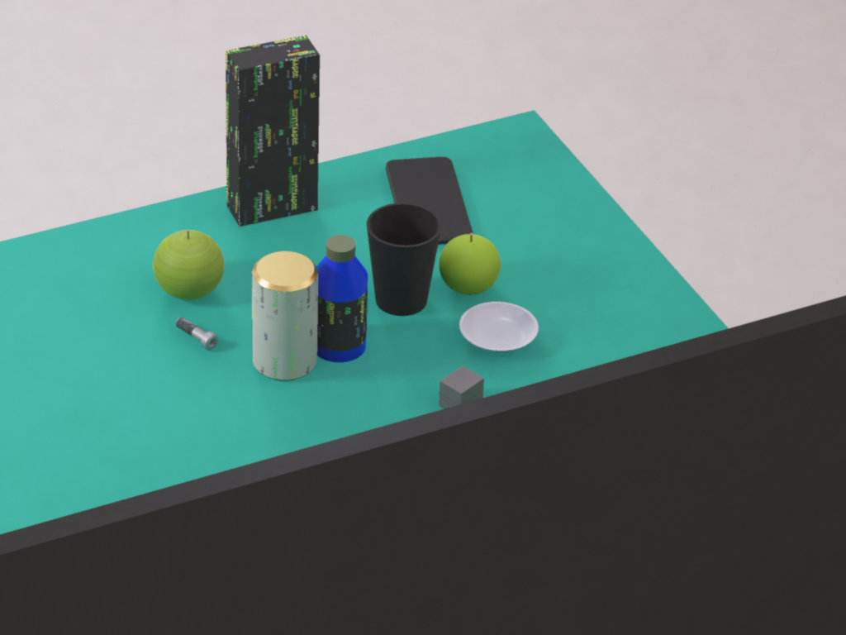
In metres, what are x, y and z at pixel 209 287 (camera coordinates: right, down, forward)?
(-0.224, -0.032, 3.182)

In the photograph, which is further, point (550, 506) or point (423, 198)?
point (423, 198)

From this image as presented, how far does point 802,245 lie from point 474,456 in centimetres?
257.8

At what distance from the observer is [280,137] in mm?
3262

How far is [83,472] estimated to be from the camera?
2.983 metres

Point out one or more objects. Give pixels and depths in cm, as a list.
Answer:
- bottle [341,302]: 308.5 cm
- bolt [198,333]: 314.1 cm

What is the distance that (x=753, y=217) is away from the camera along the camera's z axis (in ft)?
15.743

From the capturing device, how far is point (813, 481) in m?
2.428

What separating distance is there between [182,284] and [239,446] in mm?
228

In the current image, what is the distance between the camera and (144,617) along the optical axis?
2179 millimetres

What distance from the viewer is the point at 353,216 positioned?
3.337 metres

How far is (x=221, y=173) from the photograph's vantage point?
15.895 feet

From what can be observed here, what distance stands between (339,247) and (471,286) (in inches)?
7.59

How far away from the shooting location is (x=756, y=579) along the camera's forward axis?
8.096 feet

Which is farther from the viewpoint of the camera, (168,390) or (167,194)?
(167,194)

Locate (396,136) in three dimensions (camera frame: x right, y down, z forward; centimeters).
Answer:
(-4.2, -29.6, 494.4)

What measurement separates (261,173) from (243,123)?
0.238 ft
